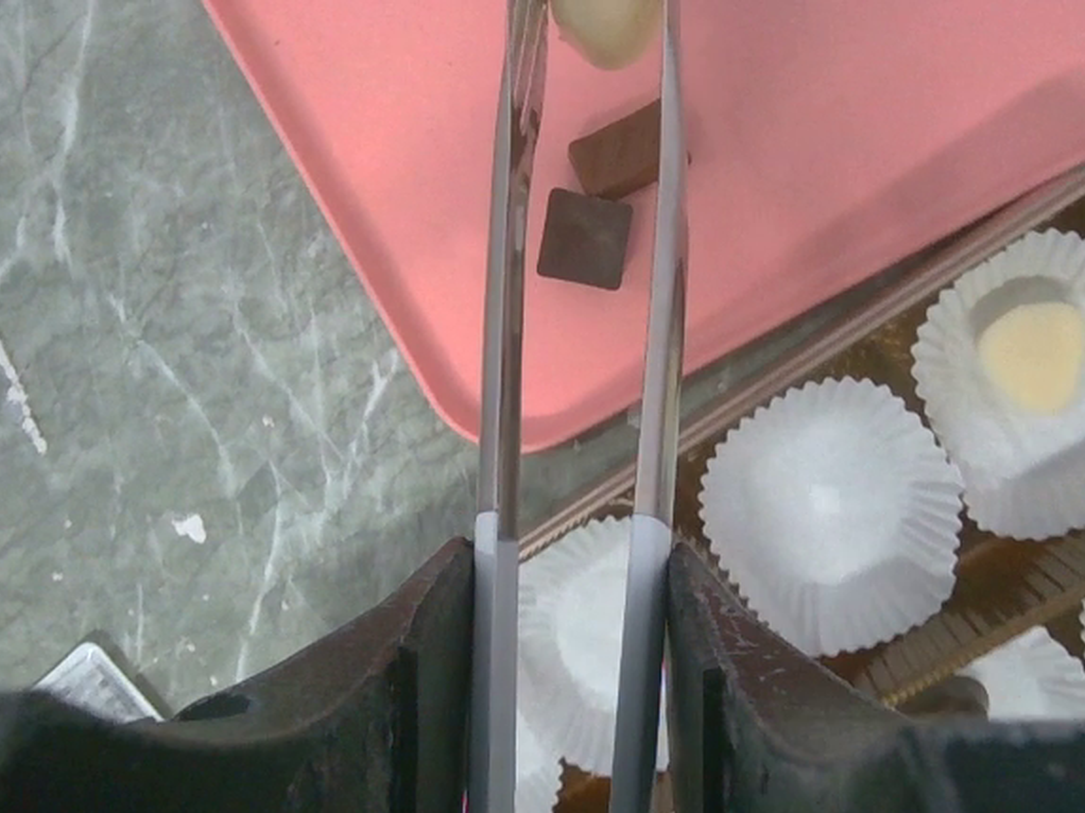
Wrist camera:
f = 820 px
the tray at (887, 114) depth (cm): 25.3
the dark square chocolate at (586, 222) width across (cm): 2.7
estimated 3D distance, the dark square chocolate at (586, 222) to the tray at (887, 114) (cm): 10.0
